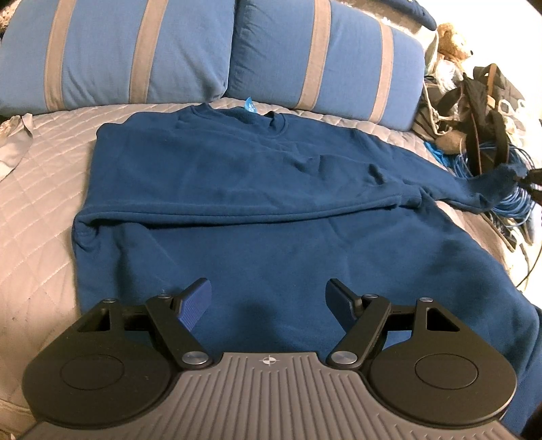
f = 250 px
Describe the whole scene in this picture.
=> A dark blue long-sleeved garment is spread out over a pale quilted cover, with blue cushions with tan stripes lined up behind it. Two black gripper fingers reach in from the bottom of the view. On the right there is a pile of things that includes a coil of blue cord and a dark brown bag or strap.
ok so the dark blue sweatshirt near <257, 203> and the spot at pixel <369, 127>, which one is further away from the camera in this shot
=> The spot at pixel <369, 127> is further.
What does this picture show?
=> It shows a black gripper in front of a dark blue garment laid out on a quilted surface, with striped blue cushions behind it.
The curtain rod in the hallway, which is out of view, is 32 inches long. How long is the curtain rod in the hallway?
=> 32 inches
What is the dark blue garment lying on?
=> It is lying on a pale quilted cover.
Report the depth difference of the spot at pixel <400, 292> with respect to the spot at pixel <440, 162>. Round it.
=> Just about -0.36 meters.
